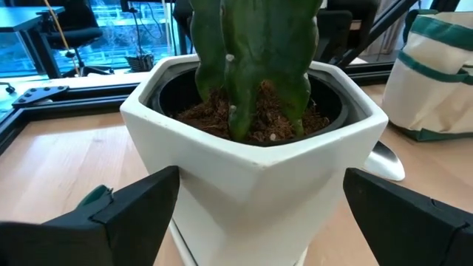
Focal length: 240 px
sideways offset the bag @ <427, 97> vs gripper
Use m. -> 0.220 meters to the right
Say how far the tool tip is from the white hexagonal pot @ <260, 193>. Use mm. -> 19 millimeters
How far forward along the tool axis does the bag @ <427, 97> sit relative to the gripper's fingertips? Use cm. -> 19.2 centimeters
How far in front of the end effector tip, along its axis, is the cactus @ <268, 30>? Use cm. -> 0.8 centimeters
